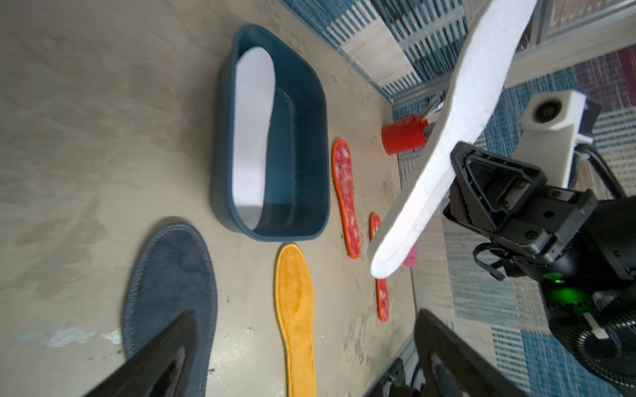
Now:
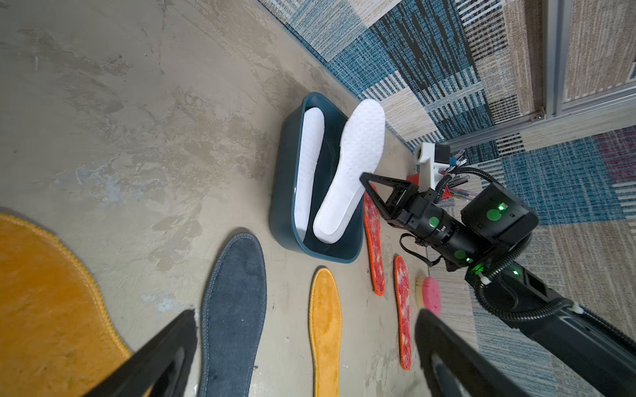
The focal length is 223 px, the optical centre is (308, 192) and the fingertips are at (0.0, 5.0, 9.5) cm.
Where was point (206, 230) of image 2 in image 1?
[113, 229]
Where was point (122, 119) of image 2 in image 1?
out of view
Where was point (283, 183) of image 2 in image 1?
[222, 153]
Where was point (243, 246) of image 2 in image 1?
[175, 241]
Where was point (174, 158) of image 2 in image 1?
[37, 136]
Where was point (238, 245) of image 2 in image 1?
[166, 241]
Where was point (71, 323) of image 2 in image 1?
out of view
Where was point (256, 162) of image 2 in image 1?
[182, 129]
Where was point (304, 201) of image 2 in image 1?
[256, 173]
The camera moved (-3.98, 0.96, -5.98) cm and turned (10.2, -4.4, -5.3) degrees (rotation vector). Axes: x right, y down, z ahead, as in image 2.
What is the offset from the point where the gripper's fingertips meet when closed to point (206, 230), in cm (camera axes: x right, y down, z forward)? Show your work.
Match in image 1: (113, 229)
Lens distortion: small
Corrected for the turn = (113, 229) rotated by (-10.2, 4.4, 5.3) degrees = (131, 250)
Disparity in x = 131 - 206 = -75 px
Pixels from centre = 131 - 308 = -177 px
Depth = (focal length * move right - pixels from centre * move ahead) / disparity = (223 * (-3.98) - (-177) * (-5.98)) / (-75) = (-887.54 - 1058.46) / (-75) = -1946 / (-75) = 25.9 cm
Right of the camera ≈ -11.8 cm
Down from the camera ≈ 4.1 cm
From the fingertips = (right, down, depth) - fingertips = (-11.8, 4.1, 25.9) - (0.0, 5.0, 9.5) = (-11.8, -0.9, 16.4) cm
Would closing now pinch that exact spot? no
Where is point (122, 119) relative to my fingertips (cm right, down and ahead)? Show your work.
Match in image 1: out of view, so can't triangulate
Estimated depth ≈ 22.1 cm
Right of the camera ≈ -18.4 cm
Down from the camera ≈ -6.8 cm
From the fingertips = (right, down, depth) - fingertips = (-18.4, -6.8, 22.1) - (0.0, 5.0, 9.5) = (-18.4, -11.8, 12.6) cm
Would closing now pinch that exact spot? no
